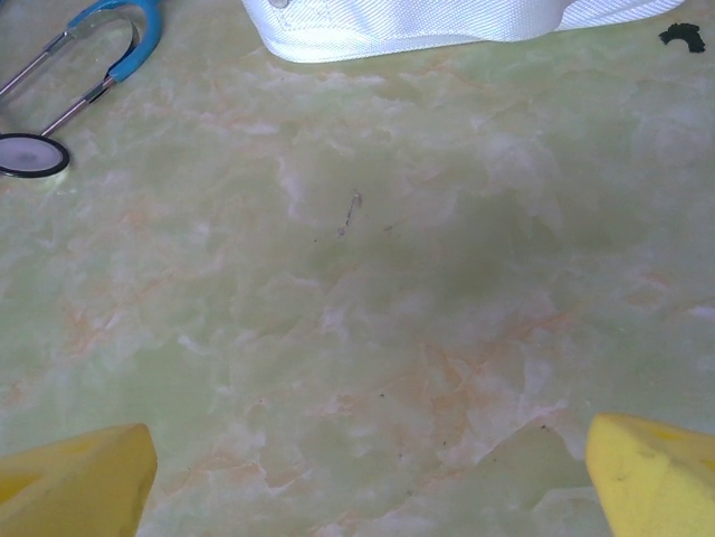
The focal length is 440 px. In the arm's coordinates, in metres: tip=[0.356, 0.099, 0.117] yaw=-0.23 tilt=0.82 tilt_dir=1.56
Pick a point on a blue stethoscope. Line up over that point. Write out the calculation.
Blue stethoscope: pixel (28, 156)
Where the gripper would land: (423, 435)
Gap right in the image ≈ -0.237 m
Gap up in the image ≈ 0.168 m
Image right, in the arm's axes = (cos(yaw), sin(yaw)) = (cos(-0.23), sin(-0.23)) = (0.974, -0.228)
Image up, in the arm's axes = (-sin(yaw), cos(yaw)) = (0.228, 0.974)
Move = gap right · image right + gap up · image up = -0.237 · (0.974, -0.228) + 0.168 · (0.228, 0.974) = (-0.193, 0.218) m
Target = tip + move = (0.356, 0.099) + (-0.193, 0.218) = (0.163, 0.317) m
Distance to move = √((-0.193)² + 0.218²) = 0.291 m
Lined up already (within 0.02 m)? 0.291 ≥ 0.02, so no
